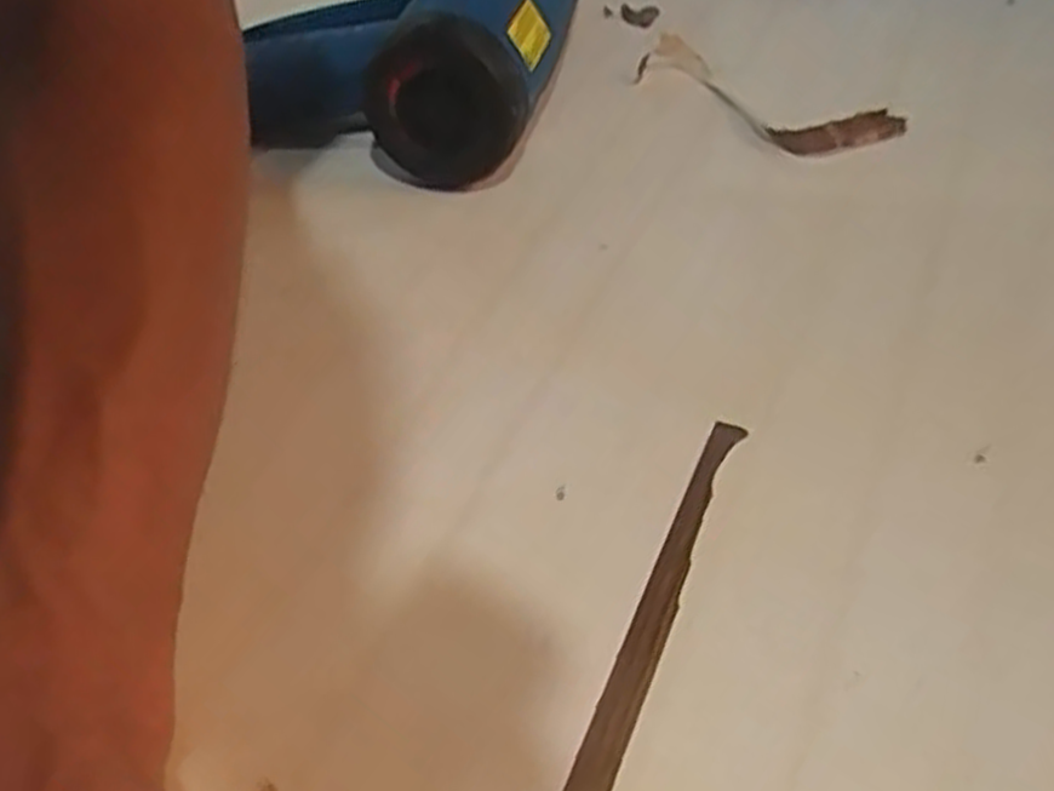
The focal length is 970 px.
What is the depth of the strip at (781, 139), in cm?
48.0
